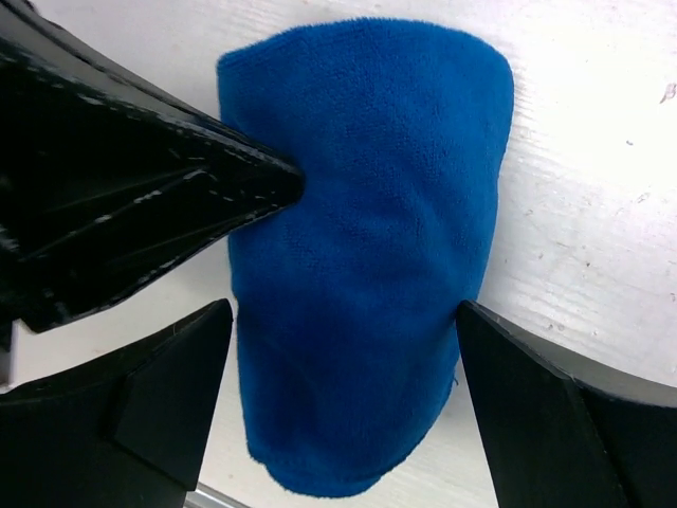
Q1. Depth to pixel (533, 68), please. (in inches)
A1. About 6.2 inches.

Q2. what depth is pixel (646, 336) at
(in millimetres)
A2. Around 172 millimetres.

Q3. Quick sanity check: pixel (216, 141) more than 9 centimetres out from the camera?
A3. Yep.

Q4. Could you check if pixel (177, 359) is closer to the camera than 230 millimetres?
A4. Yep.

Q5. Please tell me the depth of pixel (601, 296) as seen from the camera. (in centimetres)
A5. It's about 17.3 centimetres away.

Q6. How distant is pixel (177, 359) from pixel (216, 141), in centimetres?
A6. Close to 5.8 centimetres.

